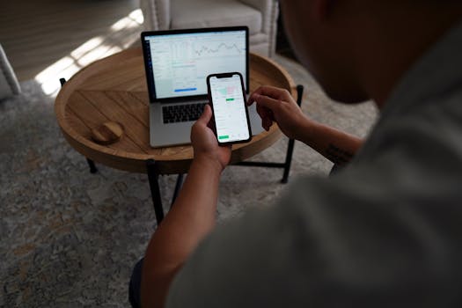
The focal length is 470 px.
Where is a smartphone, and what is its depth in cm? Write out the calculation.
Position in the image: (229, 108)
Edges: (223, 74), (236, 143)
Size in the image = √((236 - 223)² + (143 - 74)²) = 70 px
True size ≈ 16.7 cm
Depth = focal length × true size / size in the image = 470 × 16.7 / 70 = 112.1 cm
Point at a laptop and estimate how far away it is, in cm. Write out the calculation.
Position in the image: (189, 77)
Edges: (150, 143), (223, 27)
Size in the image = √((223 - 150)² + (143 - 27)²) = 137 px
True size ≈ 37.0 cm
Depth = focal length × true size / size in the image = 470 × 37.0 / 137 = 126.9 cm
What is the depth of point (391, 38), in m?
0.60
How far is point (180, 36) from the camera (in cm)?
124.2
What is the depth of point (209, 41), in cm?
126.2
